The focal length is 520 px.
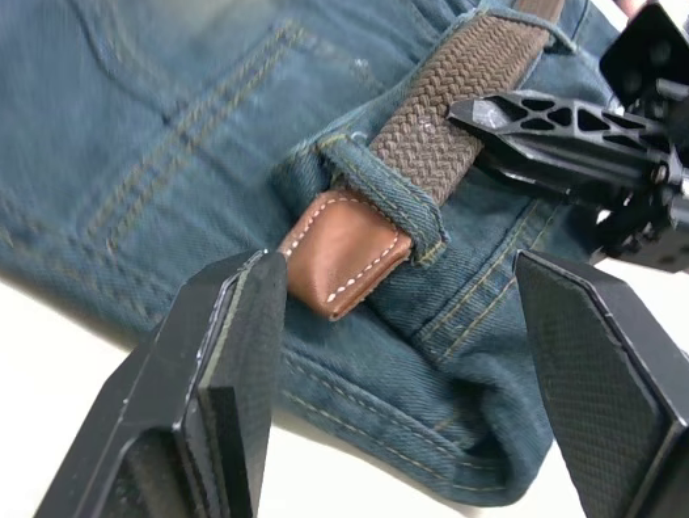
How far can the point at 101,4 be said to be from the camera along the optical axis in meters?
0.156

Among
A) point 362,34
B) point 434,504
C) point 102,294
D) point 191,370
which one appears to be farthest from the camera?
point 362,34

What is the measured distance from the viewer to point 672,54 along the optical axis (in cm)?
18.8

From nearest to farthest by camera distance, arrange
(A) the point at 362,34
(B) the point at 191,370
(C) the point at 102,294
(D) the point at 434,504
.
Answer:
(B) the point at 191,370
(C) the point at 102,294
(D) the point at 434,504
(A) the point at 362,34

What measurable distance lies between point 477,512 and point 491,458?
1.7 centimetres

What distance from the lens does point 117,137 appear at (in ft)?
0.446

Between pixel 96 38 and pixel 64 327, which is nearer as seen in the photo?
pixel 64 327

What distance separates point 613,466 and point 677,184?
132 mm

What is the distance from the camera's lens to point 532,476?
14.5cm

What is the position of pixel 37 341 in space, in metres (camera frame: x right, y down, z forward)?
(-0.066, 0.018, 0.113)

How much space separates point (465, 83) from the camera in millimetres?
175

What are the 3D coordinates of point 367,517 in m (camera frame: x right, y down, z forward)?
(0.006, 0.067, 0.133)

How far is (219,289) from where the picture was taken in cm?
7.4

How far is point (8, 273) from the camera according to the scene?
0.374 feet

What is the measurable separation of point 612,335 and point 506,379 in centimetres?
8.7

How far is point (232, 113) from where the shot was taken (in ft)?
0.522

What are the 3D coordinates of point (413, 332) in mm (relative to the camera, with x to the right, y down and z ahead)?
(20, 22, 154)

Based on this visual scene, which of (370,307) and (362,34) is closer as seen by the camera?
(370,307)

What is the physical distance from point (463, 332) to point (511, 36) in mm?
124

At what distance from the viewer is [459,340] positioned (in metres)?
0.152

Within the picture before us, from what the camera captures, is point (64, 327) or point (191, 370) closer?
point (191, 370)

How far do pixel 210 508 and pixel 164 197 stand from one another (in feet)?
0.294

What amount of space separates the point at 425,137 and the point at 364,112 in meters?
0.029
